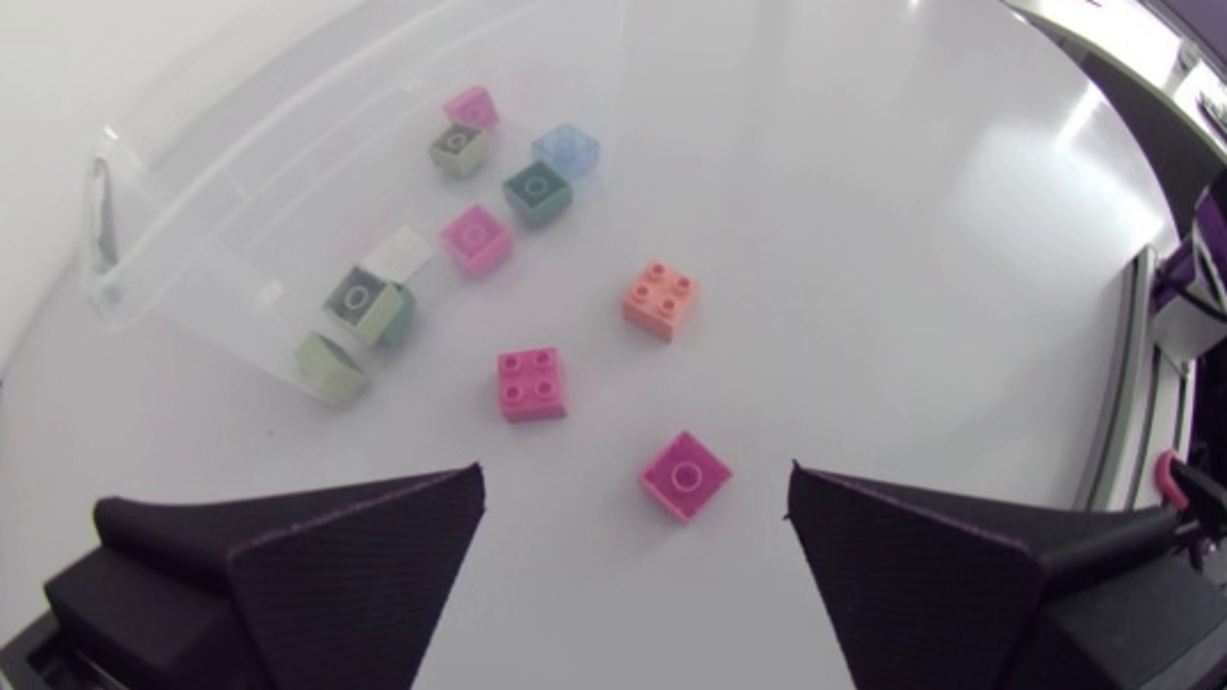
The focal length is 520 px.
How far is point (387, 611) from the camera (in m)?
0.066
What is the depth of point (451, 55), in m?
0.159
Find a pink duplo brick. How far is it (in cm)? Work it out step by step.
Location: (688, 474)
Endpoints: (660, 501), (710, 451)
Apparent size = √((710 - 660)² + (501 - 451)²) = 71 px
Actual size ≈ 3.3 cm
Distance from the camera = focal length × actual size / apparent size = 520 × 3.3 / 71 = 24.2 cm
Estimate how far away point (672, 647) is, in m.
0.212
